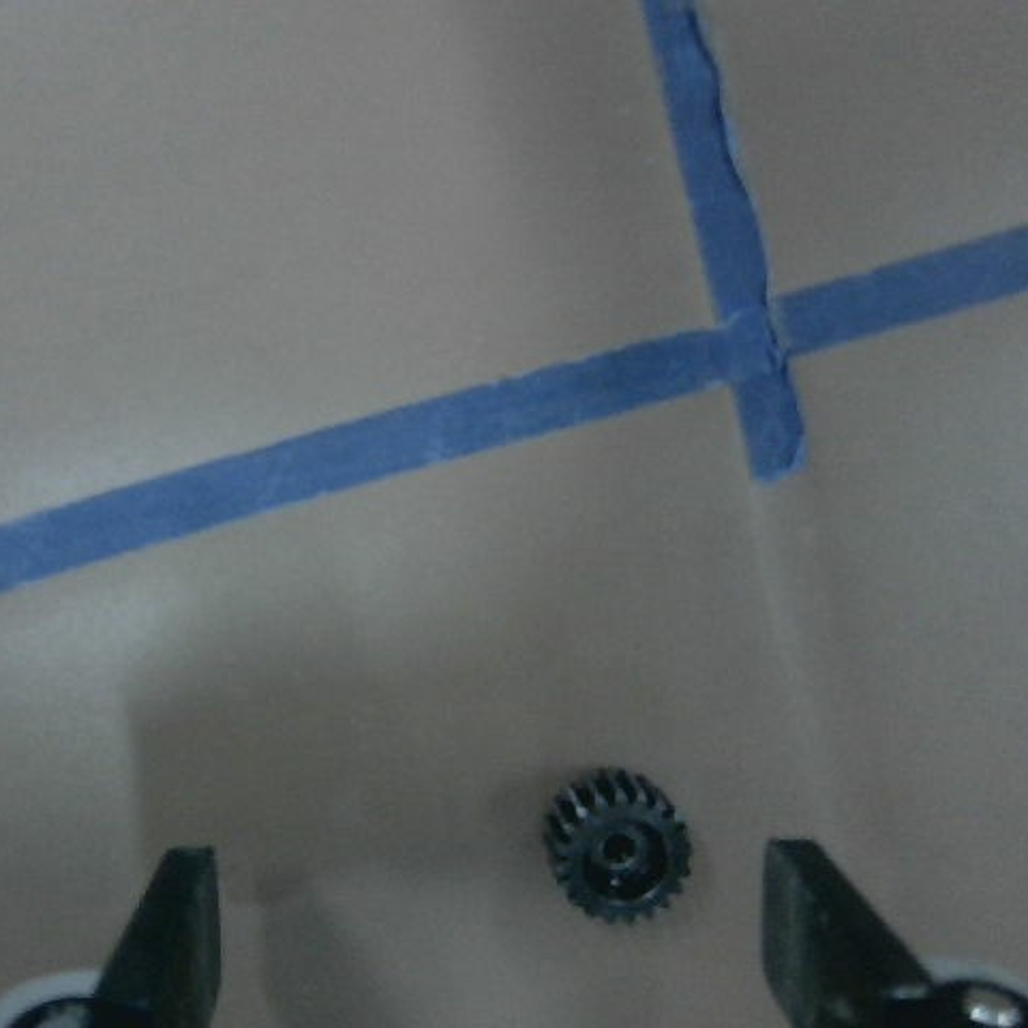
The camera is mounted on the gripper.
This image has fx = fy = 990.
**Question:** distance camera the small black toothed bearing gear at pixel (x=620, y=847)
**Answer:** 0.160 m from the camera.

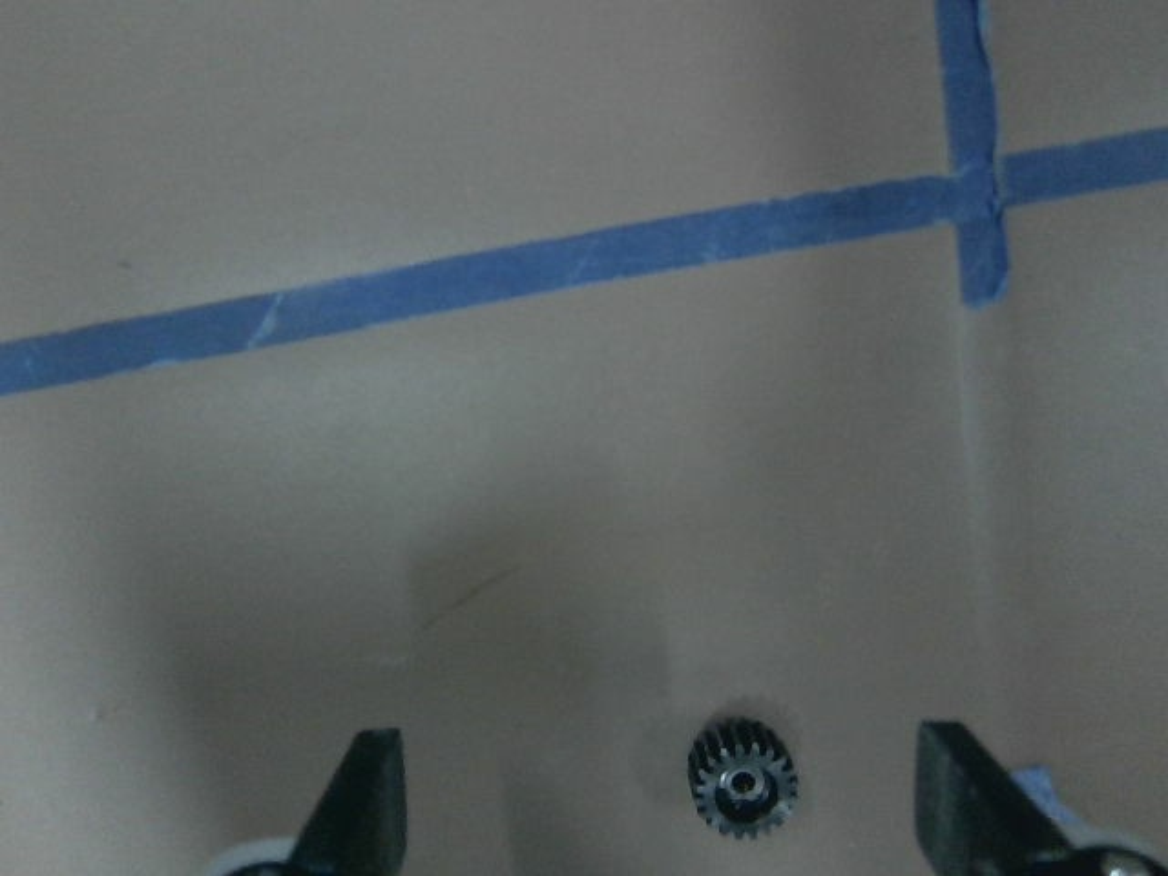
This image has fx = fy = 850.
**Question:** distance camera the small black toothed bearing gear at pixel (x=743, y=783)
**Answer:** 0.181 m from the camera.

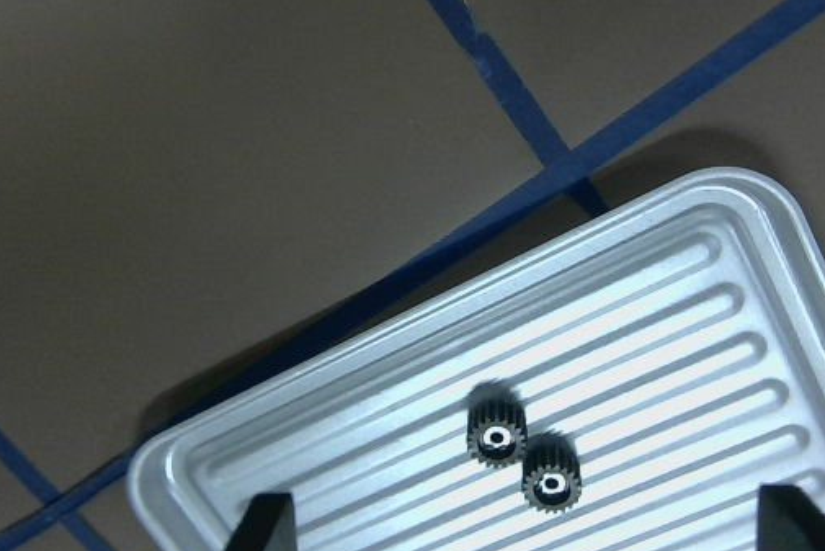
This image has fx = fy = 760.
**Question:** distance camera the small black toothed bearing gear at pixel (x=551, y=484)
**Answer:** 0.277 m from the camera.

